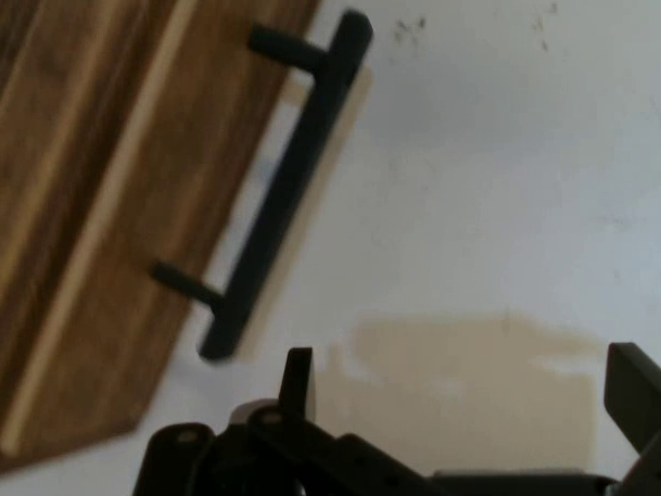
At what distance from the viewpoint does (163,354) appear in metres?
0.40

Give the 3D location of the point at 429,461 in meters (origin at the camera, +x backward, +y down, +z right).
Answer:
(-0.355, 0.116, 0.053)

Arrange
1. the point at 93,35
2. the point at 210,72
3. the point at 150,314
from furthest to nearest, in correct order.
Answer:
the point at 150,314 > the point at 210,72 > the point at 93,35

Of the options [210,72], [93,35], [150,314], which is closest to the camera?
[93,35]

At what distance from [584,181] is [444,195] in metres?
0.07

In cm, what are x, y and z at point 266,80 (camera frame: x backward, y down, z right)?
(-37.8, -9.6, -3.7)

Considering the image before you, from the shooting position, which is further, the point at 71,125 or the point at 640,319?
the point at 640,319

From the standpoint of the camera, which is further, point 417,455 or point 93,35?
point 417,455

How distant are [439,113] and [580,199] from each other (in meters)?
0.09

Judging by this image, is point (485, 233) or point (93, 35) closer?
point (93, 35)

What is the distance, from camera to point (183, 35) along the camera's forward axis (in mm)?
290

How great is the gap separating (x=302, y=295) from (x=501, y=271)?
115 millimetres

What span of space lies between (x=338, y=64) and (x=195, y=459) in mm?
243

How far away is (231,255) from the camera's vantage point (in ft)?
1.32

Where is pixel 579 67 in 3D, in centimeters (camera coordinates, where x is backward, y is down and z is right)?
(-35.1, -9.6, 13.2)

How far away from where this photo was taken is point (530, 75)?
1.177 feet

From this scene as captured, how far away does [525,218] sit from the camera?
353 millimetres

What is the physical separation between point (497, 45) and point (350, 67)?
9.7 cm

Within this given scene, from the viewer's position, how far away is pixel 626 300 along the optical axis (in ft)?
1.09

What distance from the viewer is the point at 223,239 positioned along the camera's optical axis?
1.330 feet

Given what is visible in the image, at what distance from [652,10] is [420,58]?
12.2 centimetres

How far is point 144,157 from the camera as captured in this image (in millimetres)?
300

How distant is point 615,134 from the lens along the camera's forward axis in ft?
1.12
